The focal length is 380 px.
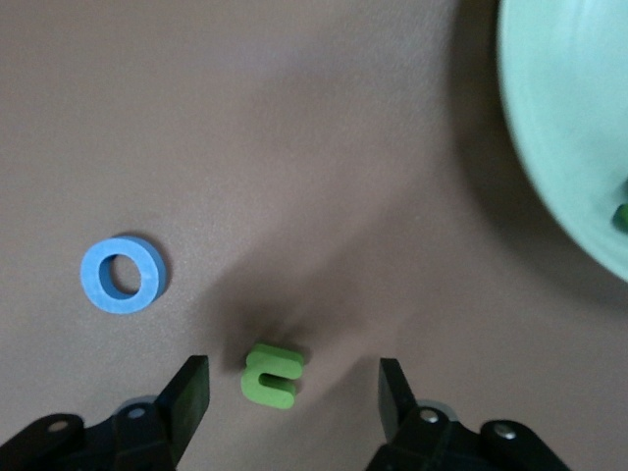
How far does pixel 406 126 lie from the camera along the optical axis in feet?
0.50

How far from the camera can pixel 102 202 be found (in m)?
0.16

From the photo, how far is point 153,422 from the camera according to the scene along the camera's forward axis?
4.17 inches

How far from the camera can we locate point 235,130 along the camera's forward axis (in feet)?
0.50

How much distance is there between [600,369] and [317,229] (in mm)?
142

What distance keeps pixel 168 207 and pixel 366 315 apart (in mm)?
96

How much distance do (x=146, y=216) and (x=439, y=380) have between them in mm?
146

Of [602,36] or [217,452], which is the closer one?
[602,36]

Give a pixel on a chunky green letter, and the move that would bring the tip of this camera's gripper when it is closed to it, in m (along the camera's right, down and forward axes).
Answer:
(272,373), offset (-0.009, -0.006, -0.003)

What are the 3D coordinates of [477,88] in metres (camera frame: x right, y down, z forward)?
(0.063, -0.060, 0.150)

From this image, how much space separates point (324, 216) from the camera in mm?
158

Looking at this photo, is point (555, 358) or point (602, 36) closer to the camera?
point (602, 36)

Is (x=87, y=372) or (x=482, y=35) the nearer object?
(x=482, y=35)

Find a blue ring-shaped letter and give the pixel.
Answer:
(123, 276)

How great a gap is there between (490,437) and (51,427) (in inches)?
4.59

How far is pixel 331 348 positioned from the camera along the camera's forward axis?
0.17 metres

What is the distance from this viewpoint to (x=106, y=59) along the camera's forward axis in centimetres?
14.8

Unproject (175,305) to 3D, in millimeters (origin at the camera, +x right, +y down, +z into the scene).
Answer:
(-62, 29, 165)

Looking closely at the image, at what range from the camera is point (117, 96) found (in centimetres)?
15.1
